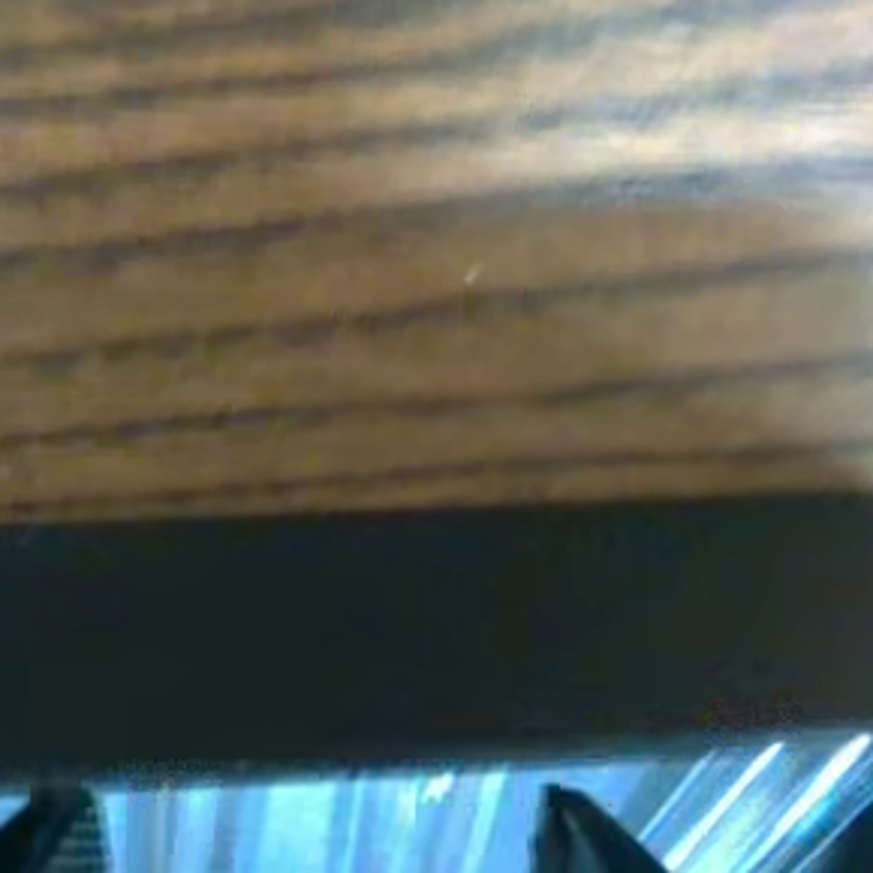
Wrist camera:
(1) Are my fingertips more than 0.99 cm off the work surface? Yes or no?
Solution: yes
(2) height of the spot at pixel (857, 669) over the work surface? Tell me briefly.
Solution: Its height is 3.8 cm.
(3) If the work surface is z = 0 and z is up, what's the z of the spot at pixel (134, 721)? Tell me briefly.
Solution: Its height is 3.9 cm.
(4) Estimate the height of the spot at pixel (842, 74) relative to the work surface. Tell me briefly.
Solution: It's 0.0 cm up.
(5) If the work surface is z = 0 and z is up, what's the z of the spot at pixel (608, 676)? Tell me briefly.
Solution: It's 3.7 cm up.
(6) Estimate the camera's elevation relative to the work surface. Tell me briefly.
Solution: It's 9.0 cm up.
